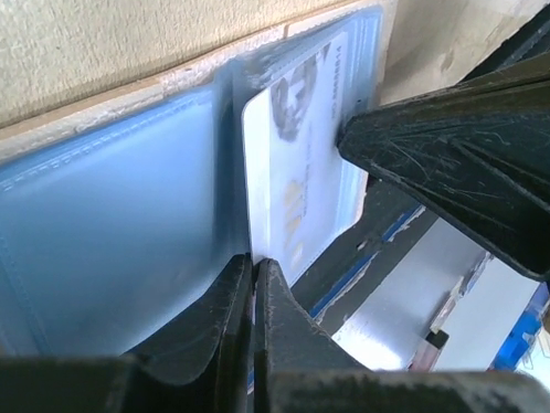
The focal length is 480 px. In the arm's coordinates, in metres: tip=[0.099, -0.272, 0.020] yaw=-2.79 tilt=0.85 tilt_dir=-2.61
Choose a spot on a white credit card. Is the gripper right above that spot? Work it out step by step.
White credit card: at (291, 180)
Spot straight below the gripper: (225, 245)
Offset right in the picture ≈ 0.021 m
Offset up in the picture ≈ 0.020 m
Picture right, in the arm's axes = (cos(yaw), sin(yaw)) = (cos(-2.79), sin(-2.79)) = (-0.939, -0.344)
Picture up, in the arm's axes = (-sin(yaw), cos(yaw)) = (0.344, -0.939)
Move = offset right * picture right + offset up * picture up = 0.021 * (-0.939, -0.344) + 0.020 * (0.344, -0.939) = (-0.013, -0.026) m
Goal = tip + move = (0.099, -0.272) + (-0.013, -0.026) = (0.086, -0.298) m
Length of the move = sqrt((-0.013)^2 + (-0.026)^2) = 0.029 m
Lined up (within 0.02 m)? 0.029 >= 0.02, so no
